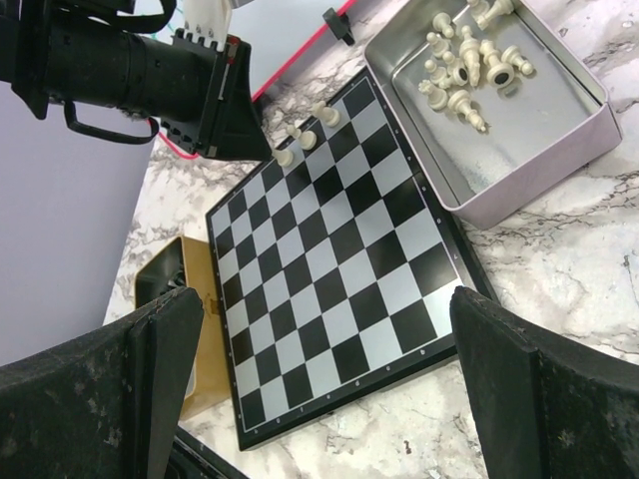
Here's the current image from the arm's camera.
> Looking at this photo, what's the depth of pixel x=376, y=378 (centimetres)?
~33.0 cm
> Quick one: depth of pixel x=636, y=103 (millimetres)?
~267 mm
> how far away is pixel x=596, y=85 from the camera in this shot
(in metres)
~0.248 m
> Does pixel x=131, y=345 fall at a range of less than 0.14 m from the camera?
yes
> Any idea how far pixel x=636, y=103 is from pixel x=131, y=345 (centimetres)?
~31.7 cm
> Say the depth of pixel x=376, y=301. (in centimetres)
~34.7 cm
